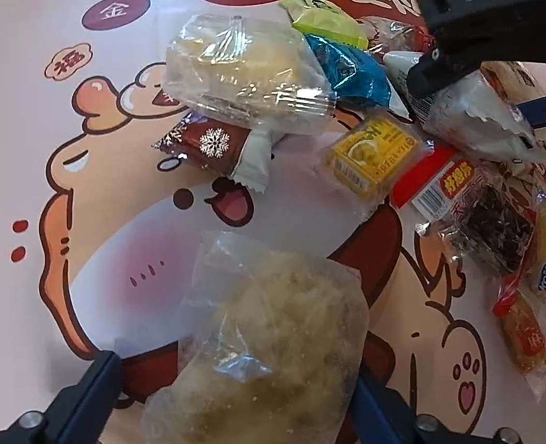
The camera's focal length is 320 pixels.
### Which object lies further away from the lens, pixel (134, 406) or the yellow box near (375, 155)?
My answer is the yellow box near (375, 155).

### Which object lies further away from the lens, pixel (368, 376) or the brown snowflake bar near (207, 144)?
My answer is the brown snowflake bar near (207, 144).

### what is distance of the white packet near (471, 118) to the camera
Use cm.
12.5 centimetres.

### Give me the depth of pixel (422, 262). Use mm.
About 144 millimetres from the camera.

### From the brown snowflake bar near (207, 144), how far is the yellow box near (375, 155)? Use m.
Just about 0.074 metres.

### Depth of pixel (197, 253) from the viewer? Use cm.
Approximately 12.5 centimetres.

